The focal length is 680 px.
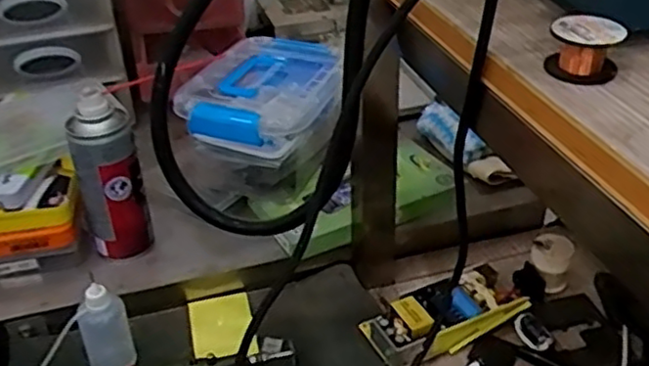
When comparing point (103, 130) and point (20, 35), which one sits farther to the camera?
point (20, 35)

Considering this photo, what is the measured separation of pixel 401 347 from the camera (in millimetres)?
529

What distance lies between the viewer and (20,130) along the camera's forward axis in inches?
24.61

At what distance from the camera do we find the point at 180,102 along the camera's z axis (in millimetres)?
613

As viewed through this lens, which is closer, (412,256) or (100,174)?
(100,174)

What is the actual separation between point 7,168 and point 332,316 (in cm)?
30.5

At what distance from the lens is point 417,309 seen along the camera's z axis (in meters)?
0.546

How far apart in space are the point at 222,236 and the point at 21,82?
13.37 inches

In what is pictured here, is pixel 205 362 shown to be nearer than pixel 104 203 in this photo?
Yes

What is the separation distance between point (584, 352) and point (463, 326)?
0.100 metres

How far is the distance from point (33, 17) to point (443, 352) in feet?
1.678

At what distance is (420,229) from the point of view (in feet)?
2.043

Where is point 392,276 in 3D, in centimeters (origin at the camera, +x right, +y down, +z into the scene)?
(6.3, 8.7, 63.6)

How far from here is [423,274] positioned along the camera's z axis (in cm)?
63.2

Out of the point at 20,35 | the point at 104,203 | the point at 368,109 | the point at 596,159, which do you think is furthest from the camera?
the point at 20,35

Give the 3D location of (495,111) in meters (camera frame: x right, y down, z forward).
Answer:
(0.082, -0.035, 0.330)

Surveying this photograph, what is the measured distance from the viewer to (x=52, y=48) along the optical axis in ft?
2.346

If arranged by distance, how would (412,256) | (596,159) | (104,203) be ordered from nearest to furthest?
(596,159) < (104,203) < (412,256)

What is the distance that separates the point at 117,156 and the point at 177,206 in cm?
14.2

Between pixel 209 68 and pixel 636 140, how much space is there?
45.7 cm

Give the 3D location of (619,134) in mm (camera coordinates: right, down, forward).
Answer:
(109, -18, 252)

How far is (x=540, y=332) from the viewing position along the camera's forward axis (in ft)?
1.807

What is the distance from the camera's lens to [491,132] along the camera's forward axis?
1.094 feet
